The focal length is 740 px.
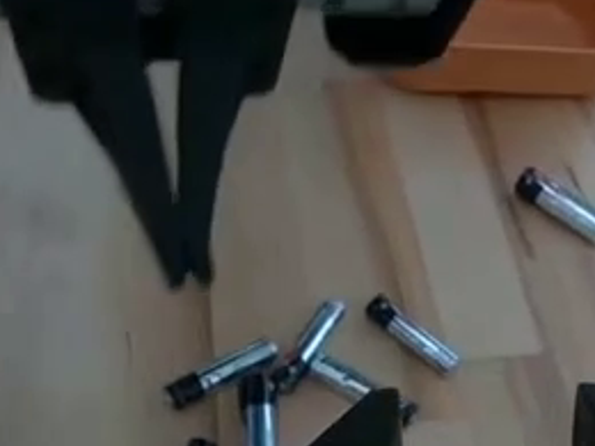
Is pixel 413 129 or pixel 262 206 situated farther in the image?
pixel 413 129

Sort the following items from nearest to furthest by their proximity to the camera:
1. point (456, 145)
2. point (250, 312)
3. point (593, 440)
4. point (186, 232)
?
point (593, 440), point (186, 232), point (250, 312), point (456, 145)

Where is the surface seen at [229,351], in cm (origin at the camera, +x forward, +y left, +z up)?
(29.2, 2.5, -5.0)

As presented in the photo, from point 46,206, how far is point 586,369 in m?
0.238

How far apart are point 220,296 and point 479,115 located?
178 millimetres

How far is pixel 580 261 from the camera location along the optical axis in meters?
0.335

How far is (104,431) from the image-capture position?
0.878ft

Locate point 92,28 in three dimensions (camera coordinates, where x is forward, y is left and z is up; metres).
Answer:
(0.187, 0.047, 0.045)

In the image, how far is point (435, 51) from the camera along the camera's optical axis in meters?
0.246

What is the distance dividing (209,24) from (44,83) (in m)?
0.050

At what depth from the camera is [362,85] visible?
15.86 inches

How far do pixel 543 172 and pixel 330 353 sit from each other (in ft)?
0.516

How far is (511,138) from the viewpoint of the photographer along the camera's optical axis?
387 millimetres

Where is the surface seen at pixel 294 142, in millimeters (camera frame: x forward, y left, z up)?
(371, 0, 38)

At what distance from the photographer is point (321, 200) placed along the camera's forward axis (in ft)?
1.139

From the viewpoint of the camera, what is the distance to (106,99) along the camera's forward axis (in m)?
0.187

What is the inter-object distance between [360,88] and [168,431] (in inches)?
8.39

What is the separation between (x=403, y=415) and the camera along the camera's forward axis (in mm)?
274

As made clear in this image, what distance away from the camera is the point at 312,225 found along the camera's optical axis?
1.106 feet

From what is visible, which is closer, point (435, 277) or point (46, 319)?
point (46, 319)

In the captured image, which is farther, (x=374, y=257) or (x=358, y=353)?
(x=374, y=257)

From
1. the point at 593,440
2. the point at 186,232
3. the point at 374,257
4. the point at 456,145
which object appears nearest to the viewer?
the point at 593,440

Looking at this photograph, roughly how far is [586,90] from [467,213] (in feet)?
0.396
